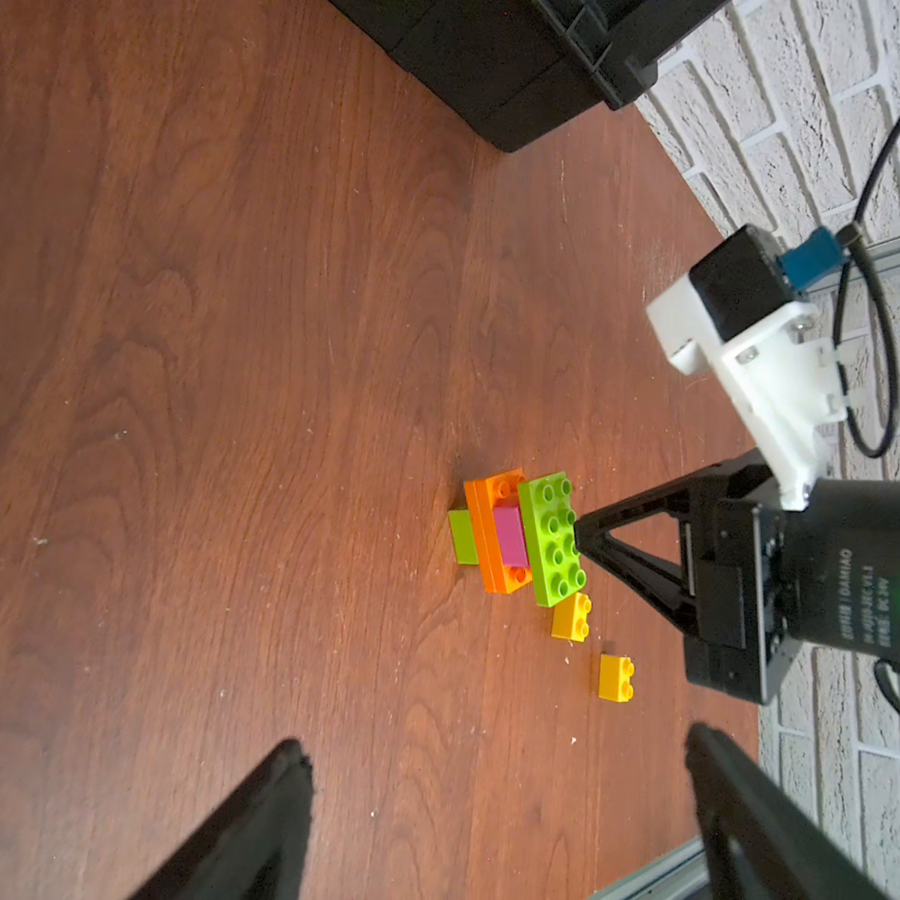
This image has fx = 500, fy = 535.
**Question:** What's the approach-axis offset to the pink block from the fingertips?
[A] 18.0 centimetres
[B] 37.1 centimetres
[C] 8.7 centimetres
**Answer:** A

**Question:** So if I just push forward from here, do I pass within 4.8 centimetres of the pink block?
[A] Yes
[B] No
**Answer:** B

